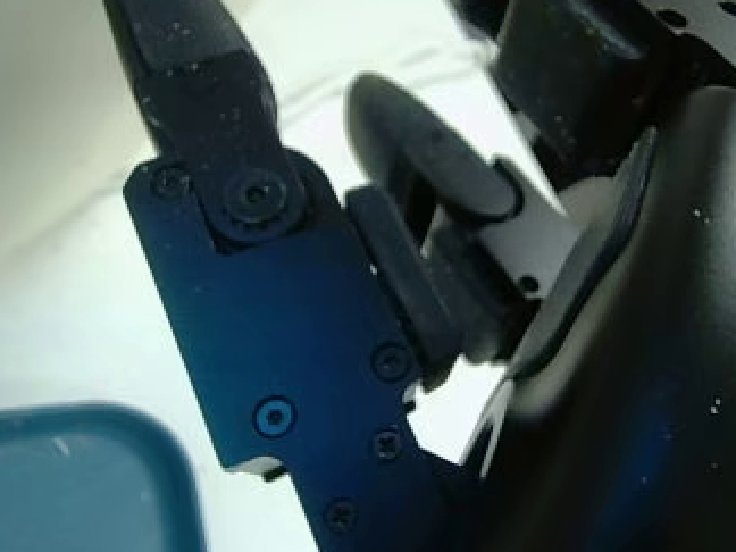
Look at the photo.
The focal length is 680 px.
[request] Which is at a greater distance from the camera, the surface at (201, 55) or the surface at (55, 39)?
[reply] The surface at (55, 39).
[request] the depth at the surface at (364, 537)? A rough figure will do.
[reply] 0.07 m.
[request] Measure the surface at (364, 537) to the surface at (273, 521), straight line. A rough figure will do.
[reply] 0.23 m.
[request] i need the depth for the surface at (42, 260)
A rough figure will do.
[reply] 0.26 m.
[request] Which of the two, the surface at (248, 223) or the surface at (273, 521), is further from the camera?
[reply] The surface at (273, 521).
